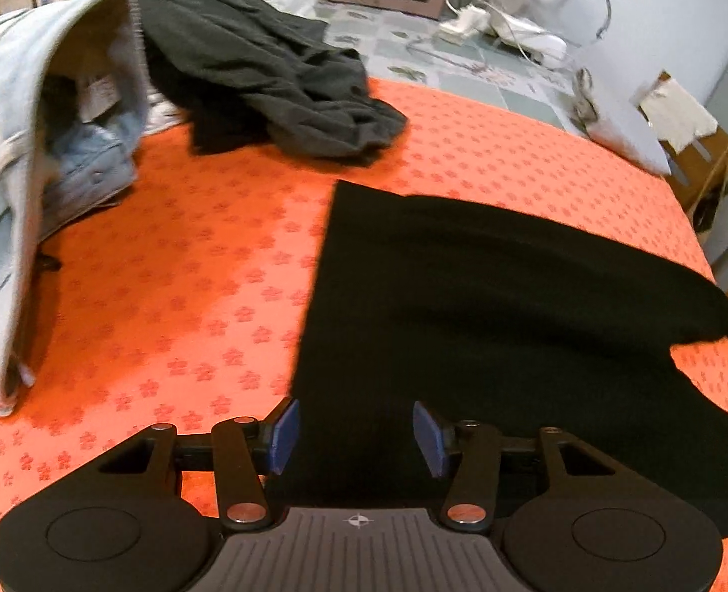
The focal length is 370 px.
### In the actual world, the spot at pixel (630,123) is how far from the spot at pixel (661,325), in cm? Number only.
36.2

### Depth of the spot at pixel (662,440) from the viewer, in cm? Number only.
20.0

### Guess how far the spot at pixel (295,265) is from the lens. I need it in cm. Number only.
24.7

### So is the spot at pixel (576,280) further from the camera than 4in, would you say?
yes

